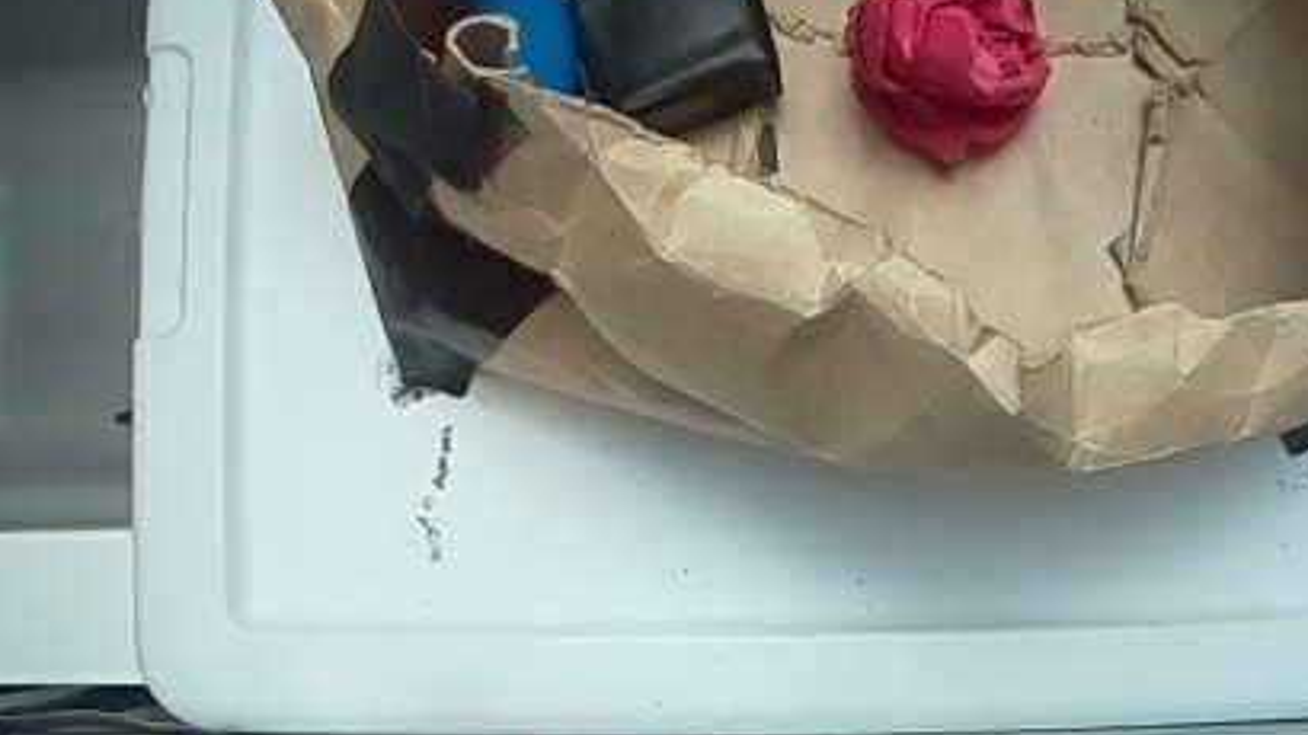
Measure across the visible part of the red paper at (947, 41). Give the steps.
True size: about 4.7 cm
Endpoints: (850, 53), (1038, 31)
Apparent size = sqrt((1038 - 850)^2 + (53 - 31)^2) = 189 px
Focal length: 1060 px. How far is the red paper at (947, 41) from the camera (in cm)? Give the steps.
Depth = focal length * true size / apparent size = 1060 * 4.7 / 189 = 26.4 cm
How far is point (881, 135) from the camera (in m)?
0.283
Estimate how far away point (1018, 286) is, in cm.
28.0
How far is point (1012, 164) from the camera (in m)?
0.282
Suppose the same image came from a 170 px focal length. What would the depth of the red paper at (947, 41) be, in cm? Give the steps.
Depth = focal length * true size / apparent size = 170 * 4.7 / 189 = 4.2 cm
